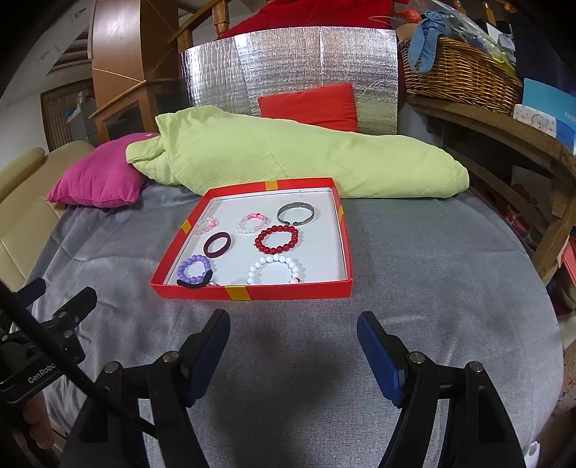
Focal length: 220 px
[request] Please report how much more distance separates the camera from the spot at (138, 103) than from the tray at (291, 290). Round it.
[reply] The spot at (138, 103) sits 0.39 m further back.
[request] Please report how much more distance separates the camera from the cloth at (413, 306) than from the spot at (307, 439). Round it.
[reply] The cloth at (413, 306) sits 0.09 m further back.
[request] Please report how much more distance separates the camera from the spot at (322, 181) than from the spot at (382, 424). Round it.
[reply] The spot at (322, 181) sits 0.28 m further back.
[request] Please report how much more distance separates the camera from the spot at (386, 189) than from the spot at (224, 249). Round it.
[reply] The spot at (386, 189) sits 0.08 m further back.
